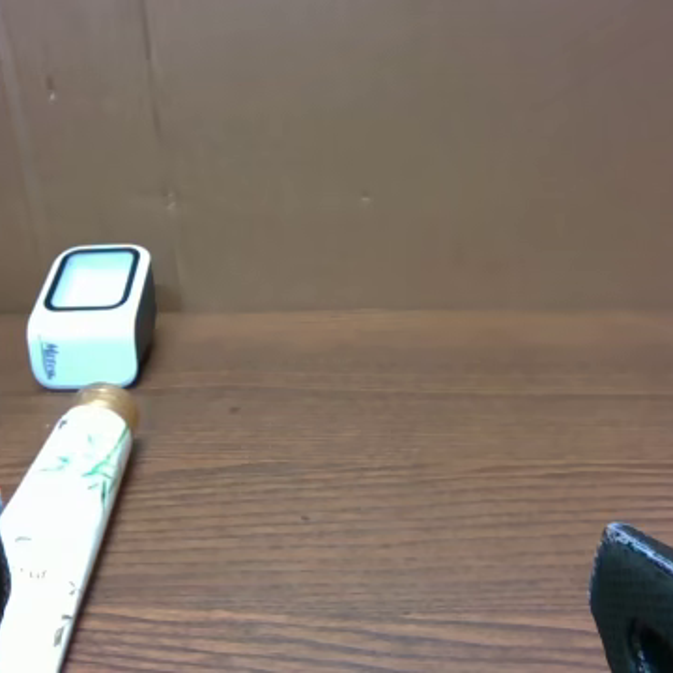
Query: Give the along-axis distance from the fingertip plane to the gold cap. Reply in plain English.
Result: Approx. 0.291 m.
Query: Which way to the gold cap from the tool tip, left or right? Reply in plain English.
Result: Left for the gold cap.
